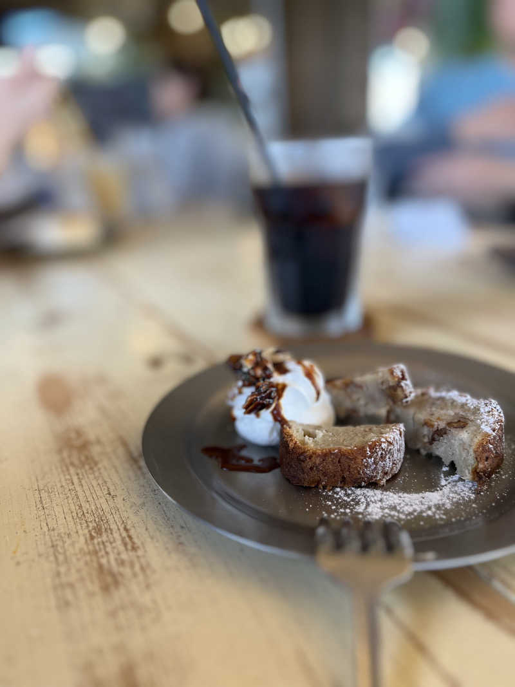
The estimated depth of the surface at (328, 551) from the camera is thirty-one centimetres.
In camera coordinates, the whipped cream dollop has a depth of thirty-nine centimetres.
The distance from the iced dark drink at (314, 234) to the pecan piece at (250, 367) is seventeen centimetres.
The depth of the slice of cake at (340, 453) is thirty-six centimetres.
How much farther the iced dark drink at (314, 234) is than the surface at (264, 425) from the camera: sixteen centimetres.
